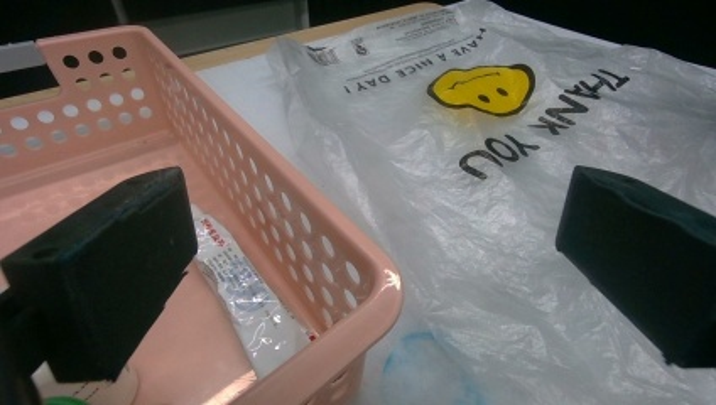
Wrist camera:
viewer distance to the packet:
179 millimeters
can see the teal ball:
no
distance from camera to point (541, 262):
216 millimeters
point (546, 365) depth estimate:
172 millimeters
